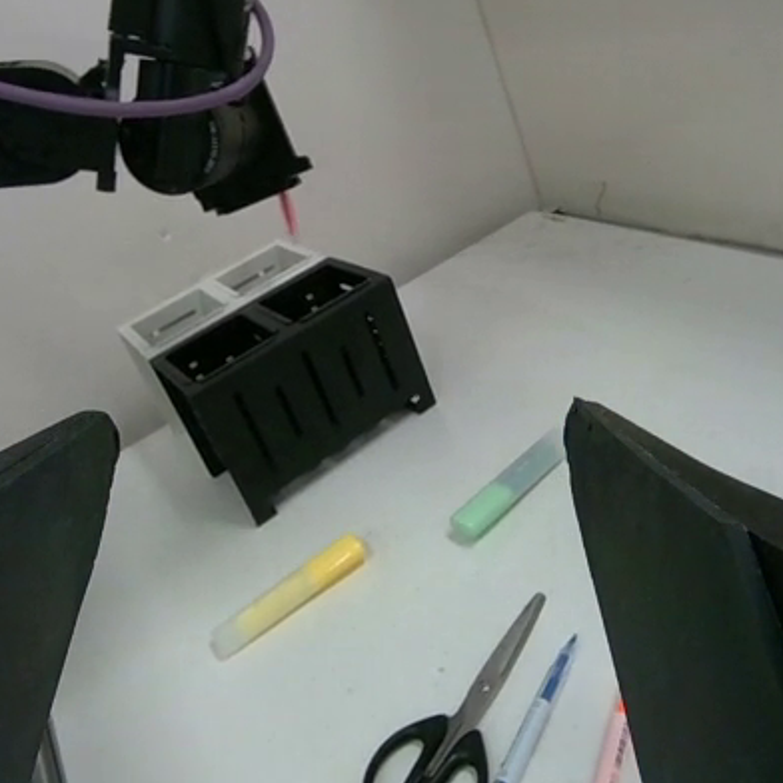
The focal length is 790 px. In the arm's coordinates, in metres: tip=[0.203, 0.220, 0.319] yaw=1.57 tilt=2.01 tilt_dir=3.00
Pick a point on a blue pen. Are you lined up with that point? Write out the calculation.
Blue pen: at (516, 760)
Spot straight below the gripper: below the image
Gap right in the image ≈ -0.010 m
Gap up in the image ≈ 0.140 m
Image right, in the arm's axes = (cos(yaw), sin(yaw)) = (cos(1.57), sin(1.57)) = (0.001, 1.000)
Image up, in the arm's axes = (-sin(yaw), cos(yaw)) = (-1.000, 0.001)
Move = gap right · image right + gap up · image up = -0.010 · (0.001, 1.000) + 0.140 · (-1.000, 0.001) = (-0.140, -0.010) m
Goal = tip + move = (0.203, 0.220) + (-0.140, -0.010) = (0.063, 0.210) m
Length of the move = √((-0.140)² + (-0.010)²) = 0.140 m
Lined up (within 0.02 m)? 0.140 ≥ 0.02, so no
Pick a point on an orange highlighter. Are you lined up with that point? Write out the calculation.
Orange highlighter: at (614, 750)
Spot straight below the gripper: below the image
Gap right in the image ≈ 0.038 m
Gap up in the image ≈ 0.135 m
Image right, in the arm's axes = (cos(yaw), sin(yaw)) = (cos(1.57), sin(1.57)) = (0.001, 1.000)
Image up, in the arm's axes = (-sin(yaw), cos(yaw)) = (-1.000, 0.001)
Move = gap right · image right + gap up · image up = 0.038 · (0.001, 1.000) + 0.135 · (-1.000, 0.001) = (-0.135, 0.038) m
Goal = tip + move = (0.203, 0.220) + (-0.135, 0.038) = (0.068, 0.258) m
Length of the move = √((-0.135)² + 0.038²) = 0.140 m
Lined up (within 0.02 m)? 0.140 ≥ 0.02, so no
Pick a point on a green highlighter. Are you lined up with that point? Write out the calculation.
Green highlighter: at (498, 496)
Spot straight below the gripper: below the image
Gap right in the image ≈ 0.014 m
Gap up in the image ≈ 0.321 m
Image right, in the arm's axes = (cos(yaw), sin(yaw)) = (cos(1.57), sin(1.57)) = (0.001, 1.000)
Image up, in the arm's axes = (-sin(yaw), cos(yaw)) = (-1.000, 0.001)
Move = gap right · image right + gap up · image up = 0.014 · (0.001, 1.000) + 0.321 · (-1.000, 0.001) = (-0.321, 0.014) m
Goal = tip + move = (0.203, 0.220) + (-0.321, 0.014) = (-0.118, 0.234) m
Length of the move = √((-0.321)² + 0.014²) = 0.321 m
Lined up (within 0.02 m)? 0.321 ≥ 0.02, so no
